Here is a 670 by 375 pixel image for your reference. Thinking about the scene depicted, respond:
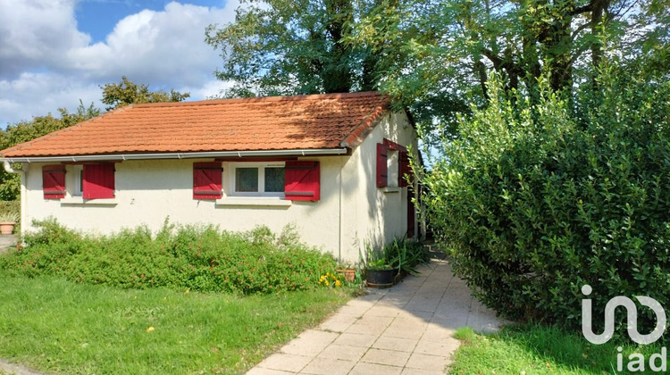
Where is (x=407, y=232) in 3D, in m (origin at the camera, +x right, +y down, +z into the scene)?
(2.00, 1.24, 11.92)

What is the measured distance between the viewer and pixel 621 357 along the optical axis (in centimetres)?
439

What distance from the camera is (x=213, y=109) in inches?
444

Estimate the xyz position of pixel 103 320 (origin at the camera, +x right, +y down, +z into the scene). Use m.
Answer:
(-2.99, 1.71, 5.61)

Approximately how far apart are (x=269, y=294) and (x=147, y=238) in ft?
11.2

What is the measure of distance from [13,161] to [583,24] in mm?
13253

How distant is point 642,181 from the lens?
455 cm

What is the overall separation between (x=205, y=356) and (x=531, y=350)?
3.41 meters

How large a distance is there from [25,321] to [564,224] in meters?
6.68

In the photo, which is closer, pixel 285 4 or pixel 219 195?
pixel 219 195

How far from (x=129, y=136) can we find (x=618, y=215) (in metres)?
9.77

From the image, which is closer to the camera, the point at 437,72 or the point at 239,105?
the point at 437,72

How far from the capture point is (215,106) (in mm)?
11430

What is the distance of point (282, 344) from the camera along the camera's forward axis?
4.92 metres

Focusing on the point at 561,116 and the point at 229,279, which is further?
the point at 229,279

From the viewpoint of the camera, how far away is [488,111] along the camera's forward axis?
19.1 feet

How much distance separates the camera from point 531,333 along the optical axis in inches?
198

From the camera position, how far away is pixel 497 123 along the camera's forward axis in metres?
5.66

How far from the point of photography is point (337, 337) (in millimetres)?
5230

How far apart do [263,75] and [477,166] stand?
13992 mm

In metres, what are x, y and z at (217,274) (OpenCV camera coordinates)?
(-2.02, 1.49, 7.45)

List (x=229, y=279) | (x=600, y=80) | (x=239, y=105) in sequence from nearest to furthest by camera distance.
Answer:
(x=600, y=80), (x=229, y=279), (x=239, y=105)

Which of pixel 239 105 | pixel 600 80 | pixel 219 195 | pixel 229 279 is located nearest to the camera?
pixel 600 80
